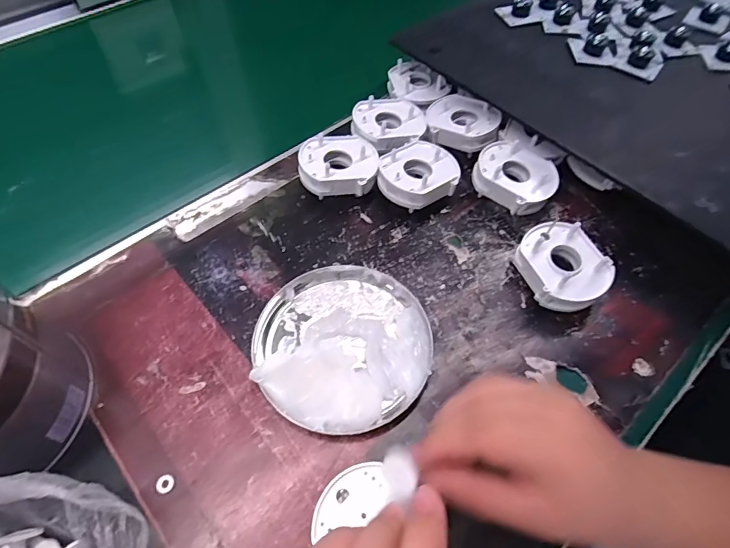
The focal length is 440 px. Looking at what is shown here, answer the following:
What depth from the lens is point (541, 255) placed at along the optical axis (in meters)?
0.342

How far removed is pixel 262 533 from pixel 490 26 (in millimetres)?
529

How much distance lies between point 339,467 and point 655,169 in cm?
34.1

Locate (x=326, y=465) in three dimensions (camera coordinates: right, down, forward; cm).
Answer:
(-2.5, 12.5, 28.6)

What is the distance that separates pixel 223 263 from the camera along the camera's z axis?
0.372 metres

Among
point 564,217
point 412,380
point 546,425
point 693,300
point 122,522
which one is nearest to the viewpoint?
point 546,425

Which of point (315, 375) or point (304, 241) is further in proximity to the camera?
point (304, 241)

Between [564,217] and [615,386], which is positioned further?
[564,217]

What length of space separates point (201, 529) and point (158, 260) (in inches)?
8.27

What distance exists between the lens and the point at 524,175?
39.6cm

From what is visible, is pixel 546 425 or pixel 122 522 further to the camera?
pixel 122 522

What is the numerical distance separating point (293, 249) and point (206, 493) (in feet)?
0.633

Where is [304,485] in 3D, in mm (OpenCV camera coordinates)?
(-39, 135, 281)

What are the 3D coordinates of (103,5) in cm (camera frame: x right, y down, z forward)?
(-36.2, -37.2, 60.9)

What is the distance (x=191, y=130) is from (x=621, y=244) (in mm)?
820

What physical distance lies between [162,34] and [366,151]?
1.636 ft

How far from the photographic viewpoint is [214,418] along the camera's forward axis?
0.996ft

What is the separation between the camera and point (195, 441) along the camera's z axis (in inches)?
11.62

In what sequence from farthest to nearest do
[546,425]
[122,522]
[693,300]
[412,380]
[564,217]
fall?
1. [564,217]
2. [693,300]
3. [412,380]
4. [122,522]
5. [546,425]

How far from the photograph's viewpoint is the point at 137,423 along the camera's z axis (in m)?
0.299

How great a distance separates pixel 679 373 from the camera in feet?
1.061

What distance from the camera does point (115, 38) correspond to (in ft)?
2.099

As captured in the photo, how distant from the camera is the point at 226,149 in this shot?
39.94 inches
